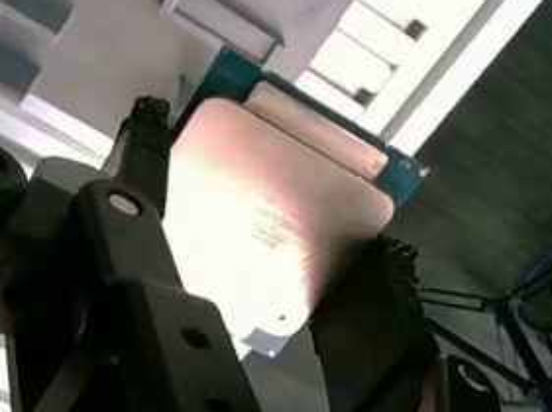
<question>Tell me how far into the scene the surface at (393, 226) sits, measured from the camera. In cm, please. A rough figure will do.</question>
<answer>143 centimetres</answer>
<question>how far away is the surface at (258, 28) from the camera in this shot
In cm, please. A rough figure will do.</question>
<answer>36 centimetres</answer>
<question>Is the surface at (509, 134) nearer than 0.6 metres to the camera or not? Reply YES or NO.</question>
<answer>NO</answer>
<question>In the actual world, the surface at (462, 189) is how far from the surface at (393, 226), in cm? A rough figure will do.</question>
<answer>13 centimetres</answer>
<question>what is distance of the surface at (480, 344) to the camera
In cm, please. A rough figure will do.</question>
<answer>142 centimetres</answer>
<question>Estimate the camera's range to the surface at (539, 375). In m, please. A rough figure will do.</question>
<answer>1.18 metres</answer>
